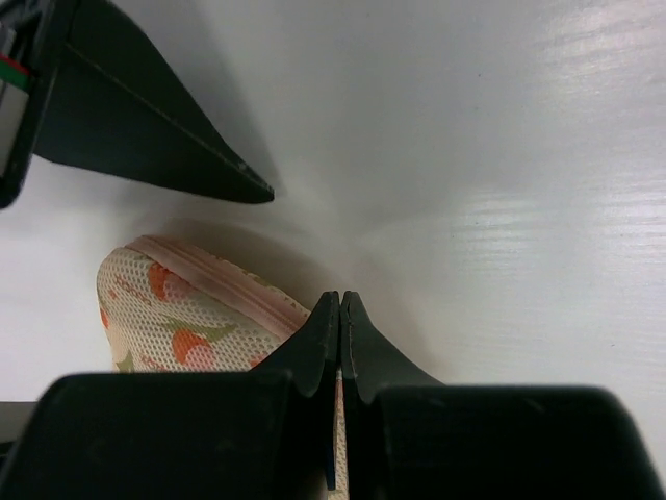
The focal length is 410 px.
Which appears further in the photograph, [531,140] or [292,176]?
[292,176]

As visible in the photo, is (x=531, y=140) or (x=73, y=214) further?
(x=73, y=214)

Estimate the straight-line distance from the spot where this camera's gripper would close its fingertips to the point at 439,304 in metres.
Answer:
0.044

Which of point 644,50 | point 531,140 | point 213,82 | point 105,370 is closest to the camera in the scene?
point 644,50

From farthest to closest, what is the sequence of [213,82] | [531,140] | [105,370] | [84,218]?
[105,370]
[84,218]
[213,82]
[531,140]

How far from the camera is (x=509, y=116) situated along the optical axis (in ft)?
0.377

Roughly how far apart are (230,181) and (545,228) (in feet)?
0.343

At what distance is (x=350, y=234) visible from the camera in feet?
0.522

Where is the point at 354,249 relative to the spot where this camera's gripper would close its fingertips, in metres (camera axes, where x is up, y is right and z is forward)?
(0.017, 0.007, 0.014)

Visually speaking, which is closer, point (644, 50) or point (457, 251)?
point (644, 50)

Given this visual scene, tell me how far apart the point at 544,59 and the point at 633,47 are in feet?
0.062

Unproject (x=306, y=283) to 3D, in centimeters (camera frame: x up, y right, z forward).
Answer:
(-1.8, -1.3, 18.3)

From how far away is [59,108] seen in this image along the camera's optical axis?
0.106 m

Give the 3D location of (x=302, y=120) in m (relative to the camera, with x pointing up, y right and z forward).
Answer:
(0.041, -0.011, 0.138)

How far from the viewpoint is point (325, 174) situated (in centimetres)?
14.8

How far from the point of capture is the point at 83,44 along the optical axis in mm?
94

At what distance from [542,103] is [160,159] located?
112mm

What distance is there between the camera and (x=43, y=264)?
257mm

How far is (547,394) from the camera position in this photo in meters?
0.033

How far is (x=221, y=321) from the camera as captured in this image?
14.9 cm

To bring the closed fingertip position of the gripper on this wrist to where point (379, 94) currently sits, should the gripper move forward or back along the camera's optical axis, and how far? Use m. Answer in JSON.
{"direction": "back", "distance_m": 0.025}

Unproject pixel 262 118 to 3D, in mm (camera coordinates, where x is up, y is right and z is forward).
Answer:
(43, -25, 143)

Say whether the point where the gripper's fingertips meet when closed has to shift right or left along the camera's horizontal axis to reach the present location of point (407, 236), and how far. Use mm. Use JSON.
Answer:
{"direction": "right", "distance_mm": 26}

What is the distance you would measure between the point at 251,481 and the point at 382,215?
0.124 metres

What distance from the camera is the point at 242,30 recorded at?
0.419 feet

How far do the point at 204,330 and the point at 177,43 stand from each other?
0.333 ft

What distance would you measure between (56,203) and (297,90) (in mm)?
158
